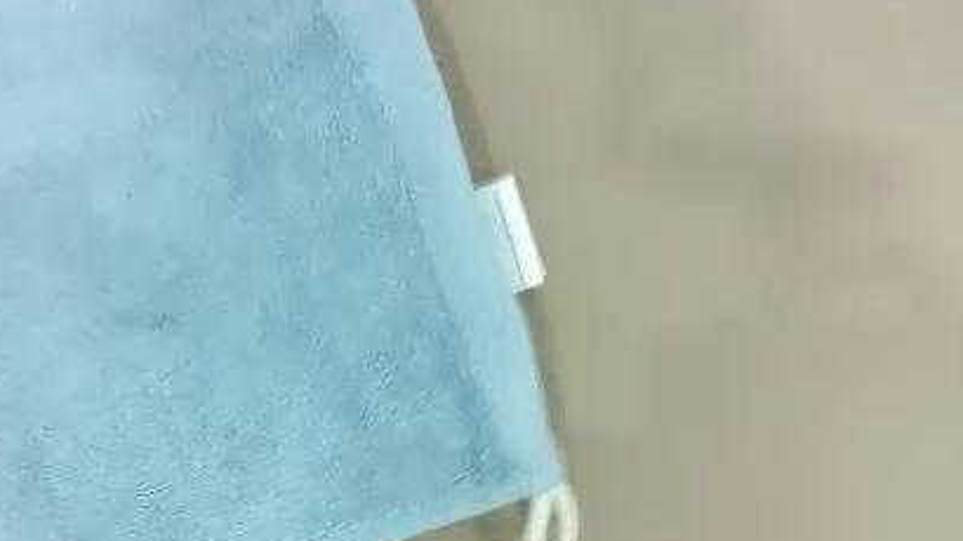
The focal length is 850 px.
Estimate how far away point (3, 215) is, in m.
0.217
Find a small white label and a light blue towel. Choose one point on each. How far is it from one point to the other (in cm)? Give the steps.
Small white label: at (502, 203), depth ≈ 22.6 cm
Light blue towel: at (104, 74), depth ≈ 21.0 cm
Offset across the image ≈ 11.2 cm
Depth offset = 22.6 - 21.0 = 1.6 cm
Distance = sqrt(offset across the image^2 + depth offset^2) = sqrt(11.2^2 + 1.6^2) = 11.3 cm
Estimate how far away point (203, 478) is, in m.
0.240
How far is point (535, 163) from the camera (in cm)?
22.5
